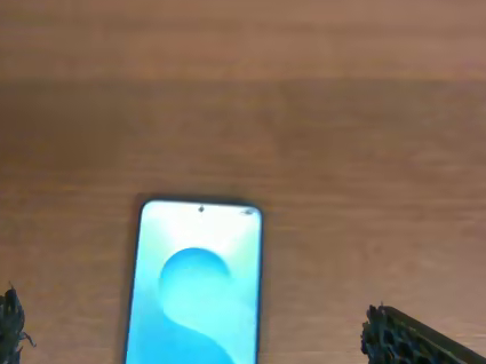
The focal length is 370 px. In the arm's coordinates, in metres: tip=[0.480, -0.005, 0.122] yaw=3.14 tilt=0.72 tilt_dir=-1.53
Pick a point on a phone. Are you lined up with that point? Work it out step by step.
Phone: at (194, 294)
Spot straight below the gripper: (206, 305)
Error right in the picture: about -0.007 m
Error up in the picture: about 0.006 m
Picture right, in the arm's axes = (cos(yaw), sin(yaw)) = (cos(3.14), sin(3.14)) = (-1.000, 0.002)
Picture up, in the arm's axes = (-sin(yaw), cos(yaw)) = (-0.002, -1.000)
Move = error right * picture right + error up * picture up = -0.007 * (-1.000, 0.002) + 0.006 * (-0.002, -1.000) = (0.007, -0.006) m
New position = tip + move = (0.480, -0.005) + (0.007, -0.006) = (0.487, -0.011) m
Distance to move = sqrt(0.007^2 + (-0.006)^2) = 0.009 m
Lined up (within 0.02 m)? 0.009 < 0.02, so yes
